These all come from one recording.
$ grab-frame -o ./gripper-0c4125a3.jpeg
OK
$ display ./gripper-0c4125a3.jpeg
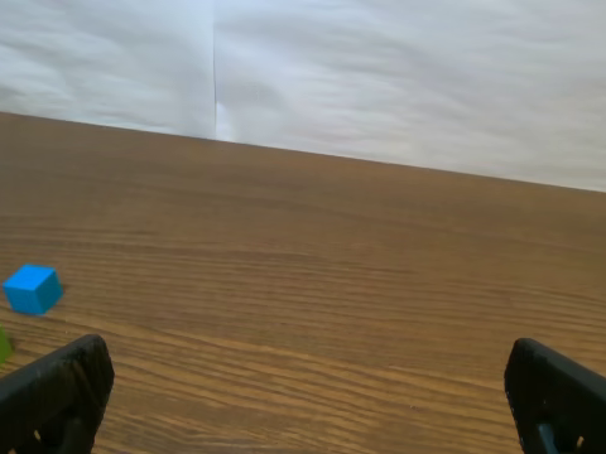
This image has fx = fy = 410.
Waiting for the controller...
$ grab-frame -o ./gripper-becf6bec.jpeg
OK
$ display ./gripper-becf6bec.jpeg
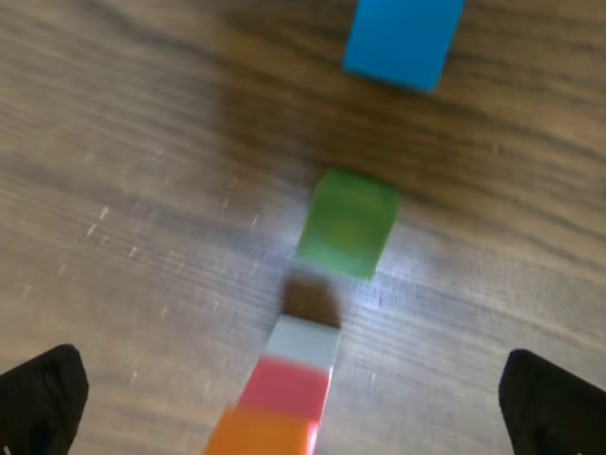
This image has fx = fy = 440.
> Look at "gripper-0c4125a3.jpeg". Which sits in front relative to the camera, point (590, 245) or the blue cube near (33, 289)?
the blue cube near (33, 289)
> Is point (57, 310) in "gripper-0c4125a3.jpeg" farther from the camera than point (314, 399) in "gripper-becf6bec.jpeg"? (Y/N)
Y
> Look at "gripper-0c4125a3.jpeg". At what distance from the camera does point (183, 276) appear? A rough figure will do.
375 millimetres
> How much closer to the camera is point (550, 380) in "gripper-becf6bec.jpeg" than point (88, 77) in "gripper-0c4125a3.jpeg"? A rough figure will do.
547 millimetres
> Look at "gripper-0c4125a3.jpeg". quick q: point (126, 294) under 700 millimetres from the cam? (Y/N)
Y
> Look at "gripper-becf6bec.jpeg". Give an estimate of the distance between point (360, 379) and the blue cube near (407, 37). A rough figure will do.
129 millimetres
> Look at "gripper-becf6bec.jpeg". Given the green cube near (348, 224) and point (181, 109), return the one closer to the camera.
the green cube near (348, 224)
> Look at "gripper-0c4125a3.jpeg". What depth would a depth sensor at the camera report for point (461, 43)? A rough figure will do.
524 millimetres
